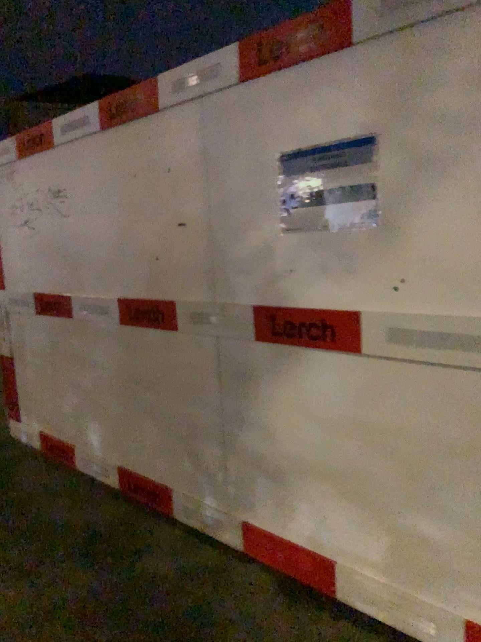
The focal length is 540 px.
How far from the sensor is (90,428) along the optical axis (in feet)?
11.0

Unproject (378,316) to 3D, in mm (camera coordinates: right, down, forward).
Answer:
(463, 7, 1792)

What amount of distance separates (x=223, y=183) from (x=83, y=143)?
113 cm

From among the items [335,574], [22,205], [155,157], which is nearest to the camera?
[335,574]

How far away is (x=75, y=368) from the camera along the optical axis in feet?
11.1

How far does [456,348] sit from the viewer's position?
162 cm

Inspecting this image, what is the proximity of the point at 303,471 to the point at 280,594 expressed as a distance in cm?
52

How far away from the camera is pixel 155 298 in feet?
8.77

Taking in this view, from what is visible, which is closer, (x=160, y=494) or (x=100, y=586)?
(x=100, y=586)

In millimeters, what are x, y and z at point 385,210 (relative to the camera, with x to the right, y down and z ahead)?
(469, -331, 1724)

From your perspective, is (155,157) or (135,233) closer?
(155,157)

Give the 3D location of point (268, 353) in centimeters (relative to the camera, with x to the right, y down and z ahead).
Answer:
(12, 16, 218)

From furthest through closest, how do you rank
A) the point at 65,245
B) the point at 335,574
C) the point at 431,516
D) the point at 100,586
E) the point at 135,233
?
the point at 65,245, the point at 135,233, the point at 100,586, the point at 335,574, the point at 431,516

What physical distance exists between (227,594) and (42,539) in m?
1.03

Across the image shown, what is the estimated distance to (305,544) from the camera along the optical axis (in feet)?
7.13

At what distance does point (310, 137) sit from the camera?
189 cm

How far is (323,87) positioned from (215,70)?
0.54m

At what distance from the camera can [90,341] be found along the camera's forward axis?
321cm

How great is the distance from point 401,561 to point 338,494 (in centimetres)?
31

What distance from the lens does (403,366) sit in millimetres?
1759

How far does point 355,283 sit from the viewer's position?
1.84 metres

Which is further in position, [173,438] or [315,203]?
[173,438]

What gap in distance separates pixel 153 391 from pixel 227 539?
819 mm
